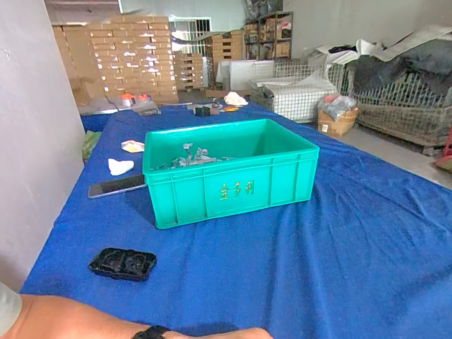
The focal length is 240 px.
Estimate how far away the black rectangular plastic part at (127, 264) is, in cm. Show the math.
Edges: (91, 261), (153, 267)
Physical size: about 11.3 cm
Size in the image = sqrt((153 - 91)^2 + (267 - 261)^2) = 62 px
Depth = focal length * physical size / size in the image = 240 * 11.3 / 62 = 43.7 cm
